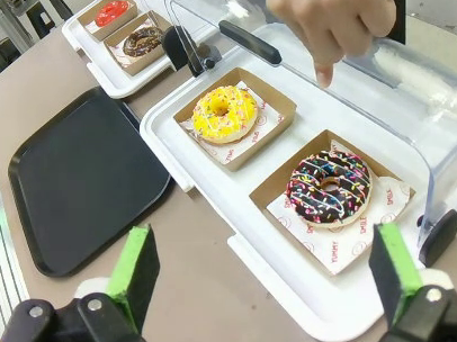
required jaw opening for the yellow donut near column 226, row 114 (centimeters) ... 8.8
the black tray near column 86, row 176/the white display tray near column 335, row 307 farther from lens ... black tray
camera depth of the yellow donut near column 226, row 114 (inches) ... 22.4
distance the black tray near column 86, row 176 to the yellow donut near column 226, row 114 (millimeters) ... 284
